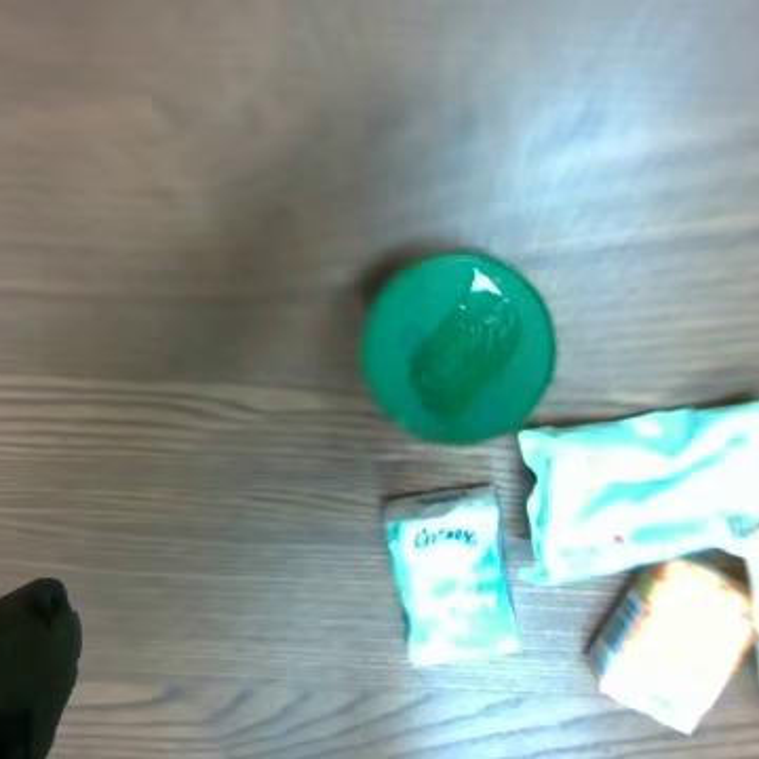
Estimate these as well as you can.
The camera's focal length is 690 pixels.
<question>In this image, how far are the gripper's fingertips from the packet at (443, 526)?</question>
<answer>That's about 20.6 centimetres.</answer>
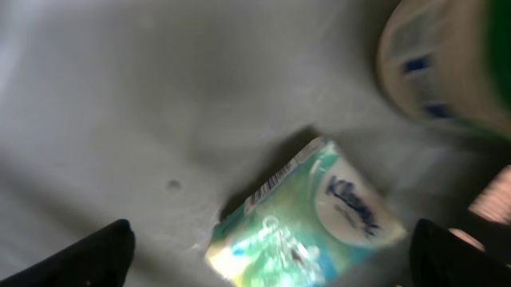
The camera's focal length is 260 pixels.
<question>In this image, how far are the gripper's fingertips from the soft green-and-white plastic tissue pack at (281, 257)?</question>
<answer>That's about 2.9 centimetres.</answer>
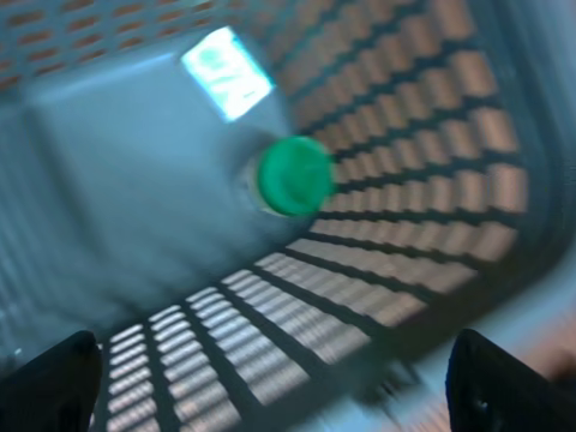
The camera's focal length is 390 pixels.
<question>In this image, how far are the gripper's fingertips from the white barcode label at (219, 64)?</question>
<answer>That's about 35.1 centimetres.</answer>
